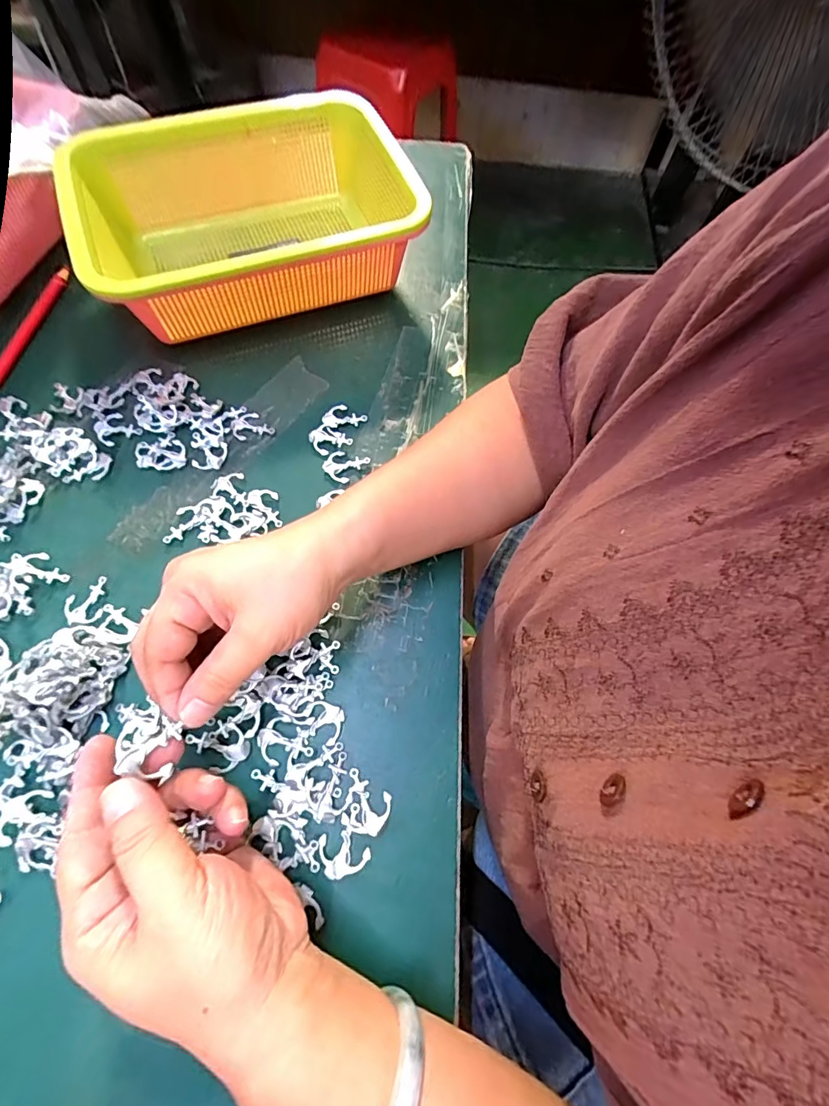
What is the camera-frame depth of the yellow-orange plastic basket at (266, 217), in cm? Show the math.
Edges: (68, 256), (428, 191)
Real span across the view: about 31.2 cm
Span in the image = sqrt((428 - 68)^2 + (256 - 191)^2) = 366 px
Focal length: about 470 px
Depth = focal length * real span / span in the image = 470 * 31.2 / 366 = 40.1 cm
